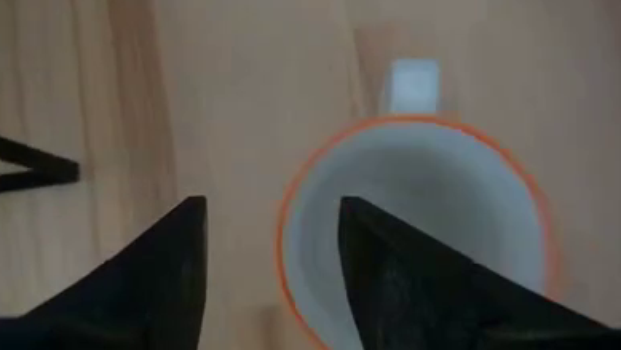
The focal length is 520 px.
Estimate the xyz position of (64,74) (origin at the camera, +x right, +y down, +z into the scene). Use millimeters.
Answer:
(-148, -60, 290)

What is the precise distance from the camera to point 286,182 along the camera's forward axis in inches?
10.97

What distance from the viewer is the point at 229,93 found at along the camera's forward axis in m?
0.286

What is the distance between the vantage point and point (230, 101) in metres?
0.285

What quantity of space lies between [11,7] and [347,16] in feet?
0.687

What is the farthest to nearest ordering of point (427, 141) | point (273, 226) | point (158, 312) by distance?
1. point (273, 226)
2. point (427, 141)
3. point (158, 312)

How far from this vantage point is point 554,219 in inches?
10.80

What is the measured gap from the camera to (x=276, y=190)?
278 mm

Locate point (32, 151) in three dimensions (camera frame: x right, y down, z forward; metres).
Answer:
(-0.133, -0.011, 0.231)

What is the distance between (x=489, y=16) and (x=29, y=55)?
26.8 centimetres

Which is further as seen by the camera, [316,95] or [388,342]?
[316,95]

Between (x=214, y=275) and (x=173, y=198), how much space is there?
1.85 inches

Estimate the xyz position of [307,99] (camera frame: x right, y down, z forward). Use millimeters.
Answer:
(-2, -41, 284)

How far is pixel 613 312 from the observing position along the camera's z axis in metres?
0.269

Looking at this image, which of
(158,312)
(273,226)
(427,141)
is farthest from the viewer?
(273,226)

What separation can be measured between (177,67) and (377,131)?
0.153 m

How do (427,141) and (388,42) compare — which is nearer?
(427,141)

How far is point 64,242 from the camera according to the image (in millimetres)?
278

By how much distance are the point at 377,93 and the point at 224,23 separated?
0.315ft

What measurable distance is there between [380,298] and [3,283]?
266 millimetres

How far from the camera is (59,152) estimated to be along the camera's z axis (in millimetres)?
284

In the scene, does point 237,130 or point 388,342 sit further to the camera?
point 237,130

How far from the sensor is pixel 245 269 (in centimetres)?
27.4
